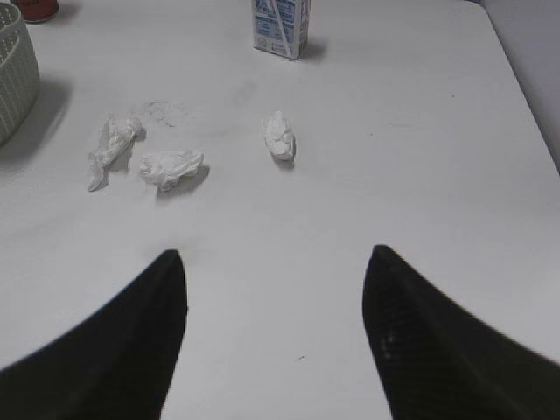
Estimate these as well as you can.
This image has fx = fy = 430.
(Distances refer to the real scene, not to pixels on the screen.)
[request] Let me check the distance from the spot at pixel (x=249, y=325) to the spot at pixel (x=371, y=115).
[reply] 280 mm.
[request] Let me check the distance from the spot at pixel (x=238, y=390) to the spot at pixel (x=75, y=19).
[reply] 569 mm.
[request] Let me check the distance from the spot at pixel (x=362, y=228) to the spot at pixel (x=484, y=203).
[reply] 122 mm.
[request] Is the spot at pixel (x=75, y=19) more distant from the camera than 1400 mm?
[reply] No.
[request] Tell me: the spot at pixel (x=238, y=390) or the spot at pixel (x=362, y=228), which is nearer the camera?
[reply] The spot at pixel (x=238, y=390).
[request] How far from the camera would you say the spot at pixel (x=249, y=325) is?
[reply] 337 mm.
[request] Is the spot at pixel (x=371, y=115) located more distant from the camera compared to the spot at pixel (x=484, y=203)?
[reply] Yes.
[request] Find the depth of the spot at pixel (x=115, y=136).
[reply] 464 mm.
